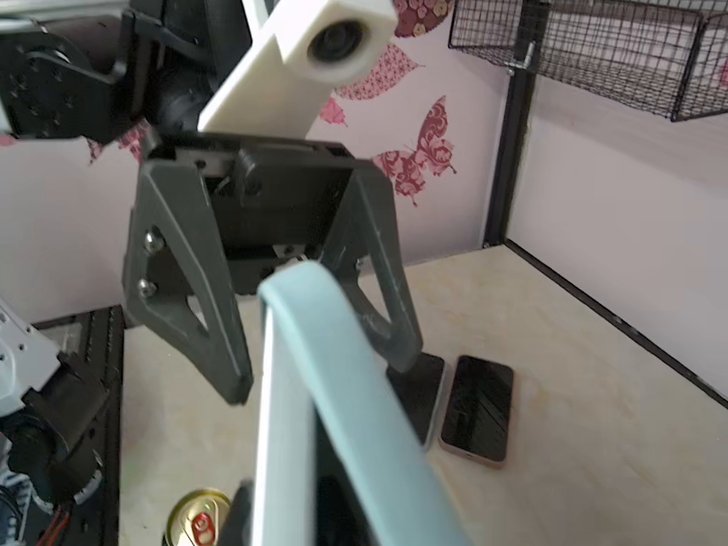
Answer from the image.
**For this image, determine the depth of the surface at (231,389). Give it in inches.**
5.7 in

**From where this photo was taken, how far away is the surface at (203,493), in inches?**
14.6 in

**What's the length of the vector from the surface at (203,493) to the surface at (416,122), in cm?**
65.5 cm

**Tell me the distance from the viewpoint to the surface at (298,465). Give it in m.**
0.067 m

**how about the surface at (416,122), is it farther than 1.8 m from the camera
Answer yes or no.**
no

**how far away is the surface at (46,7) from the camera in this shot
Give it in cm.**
49.2 cm

